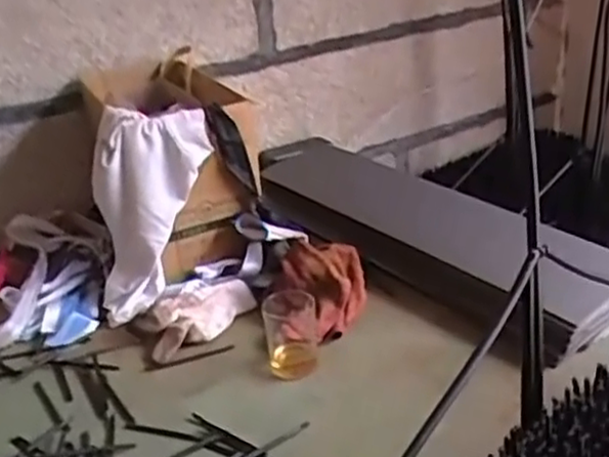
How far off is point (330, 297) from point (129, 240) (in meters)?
0.283

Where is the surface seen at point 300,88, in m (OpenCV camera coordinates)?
(-0.008, -0.283, 1.496)

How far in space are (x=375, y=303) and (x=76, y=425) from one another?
1.221ft

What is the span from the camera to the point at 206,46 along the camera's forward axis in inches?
49.09

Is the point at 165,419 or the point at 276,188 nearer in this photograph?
the point at 165,419

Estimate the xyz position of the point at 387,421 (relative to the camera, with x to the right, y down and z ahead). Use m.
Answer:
(0.082, 0.190, 0.724)

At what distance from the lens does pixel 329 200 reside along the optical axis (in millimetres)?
1107

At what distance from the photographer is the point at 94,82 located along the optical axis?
3.804 feet

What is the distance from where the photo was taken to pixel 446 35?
134.6 cm

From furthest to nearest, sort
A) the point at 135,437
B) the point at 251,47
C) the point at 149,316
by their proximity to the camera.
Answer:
the point at 251,47 > the point at 149,316 > the point at 135,437

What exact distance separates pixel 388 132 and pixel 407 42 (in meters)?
0.433

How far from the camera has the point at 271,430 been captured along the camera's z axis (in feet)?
2.442

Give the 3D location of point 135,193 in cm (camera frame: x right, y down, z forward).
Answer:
(-21.2, -4.4, 93.9)

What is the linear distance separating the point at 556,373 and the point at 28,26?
2.840 ft

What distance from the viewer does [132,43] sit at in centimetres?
117.1

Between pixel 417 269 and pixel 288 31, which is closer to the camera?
pixel 417 269

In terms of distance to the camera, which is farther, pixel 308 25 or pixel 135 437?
pixel 308 25

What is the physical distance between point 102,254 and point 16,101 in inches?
10.86

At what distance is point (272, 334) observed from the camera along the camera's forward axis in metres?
0.835

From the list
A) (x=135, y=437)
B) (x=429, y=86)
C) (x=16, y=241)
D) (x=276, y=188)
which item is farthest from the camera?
(x=429, y=86)

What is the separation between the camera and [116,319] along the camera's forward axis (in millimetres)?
949

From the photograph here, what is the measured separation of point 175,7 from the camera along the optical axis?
46.42 inches

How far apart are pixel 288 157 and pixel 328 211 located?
12.0 centimetres
